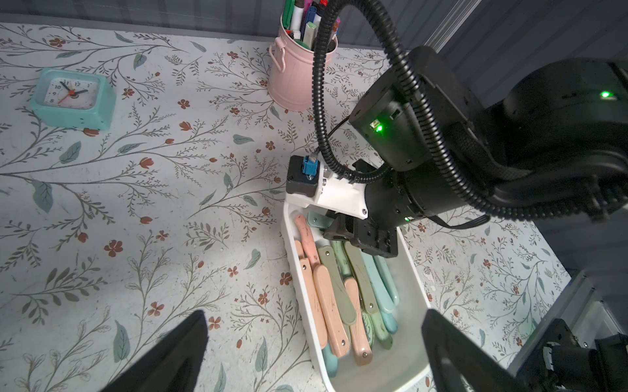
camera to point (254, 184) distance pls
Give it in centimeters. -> Approx. 33.2 centimeters.
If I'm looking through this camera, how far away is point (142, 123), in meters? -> Approx. 0.307 meters.
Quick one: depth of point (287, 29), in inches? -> Approx. 12.8 inches.
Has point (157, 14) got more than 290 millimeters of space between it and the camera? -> Yes.
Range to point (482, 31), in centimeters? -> Approx. 61.5 centimeters.
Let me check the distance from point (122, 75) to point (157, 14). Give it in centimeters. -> Approx. 15.1 centimeters.
